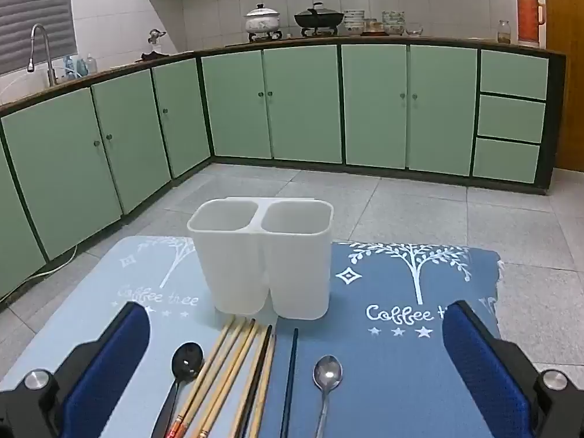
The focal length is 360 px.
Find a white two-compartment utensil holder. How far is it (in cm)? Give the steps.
Position in the image: (258, 247)
Edge pixels: (197, 254), (330, 260)
Size in the image = √((330 − 197)² + (260 − 254)²) = 133 px
Real size ≈ 14.3 cm
Depth = focal length × real size ÷ size in the image = 360 × 14.3 ÷ 133 = 38.7 cm
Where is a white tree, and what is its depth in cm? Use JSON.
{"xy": [416, 255], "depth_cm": 48.8}
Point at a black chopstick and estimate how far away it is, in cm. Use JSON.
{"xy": [287, 405], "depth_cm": 29.7}
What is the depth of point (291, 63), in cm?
190.6
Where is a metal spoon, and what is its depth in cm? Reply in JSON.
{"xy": [329, 373], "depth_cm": 32.6}
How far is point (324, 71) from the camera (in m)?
1.854
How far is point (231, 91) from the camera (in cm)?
214.1
